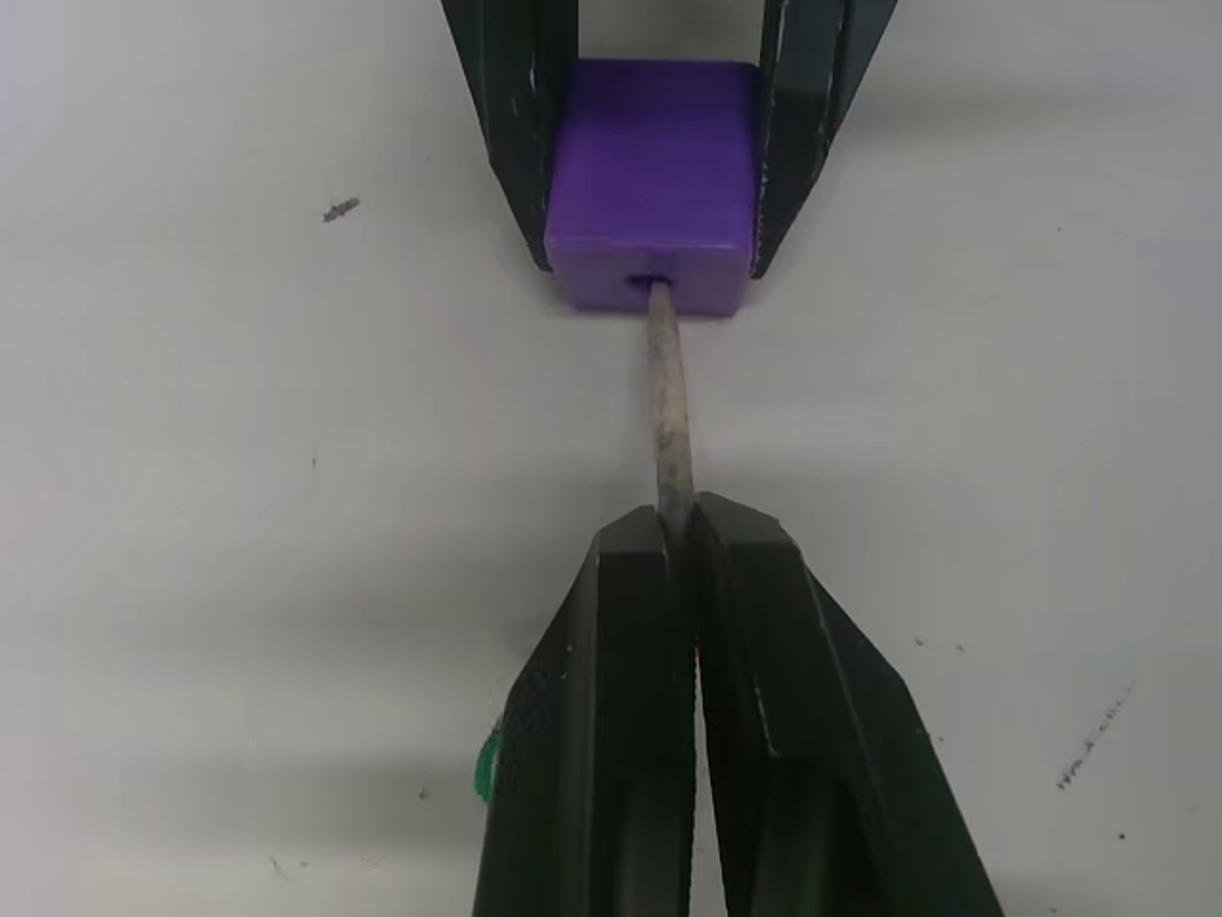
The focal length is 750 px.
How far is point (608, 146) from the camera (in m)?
0.11
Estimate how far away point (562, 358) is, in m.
0.13
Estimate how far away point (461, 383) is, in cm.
12.9
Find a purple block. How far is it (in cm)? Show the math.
Location: (655, 148)
Edges: (646, 308), (658, 62)
Size in pixels = sqrt((658 - 646)^2 + (308 - 62)^2) = 246 px
True size ≈ 3.6 cm
Distance = focal length * true size / size in pixels = 750 * 3.6 / 246 = 11.0 cm
